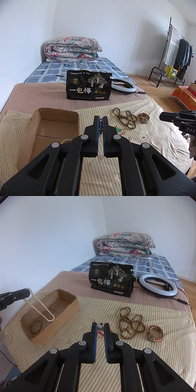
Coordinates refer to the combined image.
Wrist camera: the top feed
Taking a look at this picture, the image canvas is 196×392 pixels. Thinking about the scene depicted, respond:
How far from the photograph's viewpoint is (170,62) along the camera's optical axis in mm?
1545

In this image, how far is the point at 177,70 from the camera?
1671 mm

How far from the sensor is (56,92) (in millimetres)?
506

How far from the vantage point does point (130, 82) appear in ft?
2.386

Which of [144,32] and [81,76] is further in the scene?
[144,32]

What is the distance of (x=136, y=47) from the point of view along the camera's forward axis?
5.295 ft

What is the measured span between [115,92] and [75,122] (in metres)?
0.350

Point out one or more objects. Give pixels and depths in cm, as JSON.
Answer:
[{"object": "striped cloth", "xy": [139, 134], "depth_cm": 34.8}]

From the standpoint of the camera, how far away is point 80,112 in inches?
16.06

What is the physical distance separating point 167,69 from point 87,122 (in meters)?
2.302

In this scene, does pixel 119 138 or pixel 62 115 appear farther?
pixel 62 115

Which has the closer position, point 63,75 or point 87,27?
point 63,75

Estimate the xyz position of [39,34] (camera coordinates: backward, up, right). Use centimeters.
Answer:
(-69.5, 69.0, -64.9)

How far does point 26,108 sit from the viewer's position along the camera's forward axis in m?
0.352

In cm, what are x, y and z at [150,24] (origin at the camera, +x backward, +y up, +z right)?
(-129.1, 159.0, 114.4)

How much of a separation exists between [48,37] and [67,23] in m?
0.412

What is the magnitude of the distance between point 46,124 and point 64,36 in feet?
4.849

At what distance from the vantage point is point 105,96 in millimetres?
499
